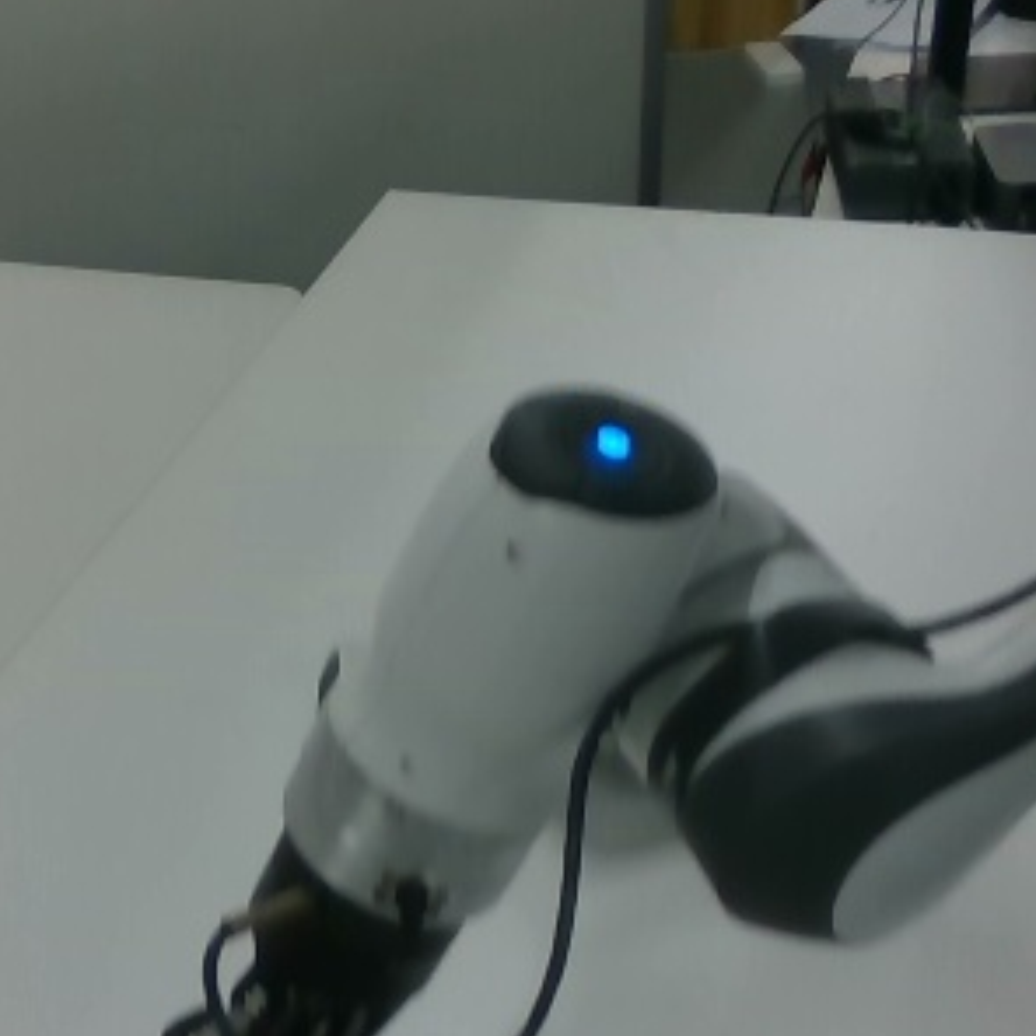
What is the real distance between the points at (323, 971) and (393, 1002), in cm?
3.1
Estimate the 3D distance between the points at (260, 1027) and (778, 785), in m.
0.214
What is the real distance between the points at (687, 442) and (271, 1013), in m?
0.253
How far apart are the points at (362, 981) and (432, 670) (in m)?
0.135
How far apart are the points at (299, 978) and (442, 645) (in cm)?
15.2
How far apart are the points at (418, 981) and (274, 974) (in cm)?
5.1
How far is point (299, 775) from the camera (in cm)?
73.7
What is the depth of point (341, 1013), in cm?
76.2
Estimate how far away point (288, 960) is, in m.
0.757
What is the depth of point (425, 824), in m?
0.697
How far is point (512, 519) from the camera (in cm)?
64.2
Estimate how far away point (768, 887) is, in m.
0.671
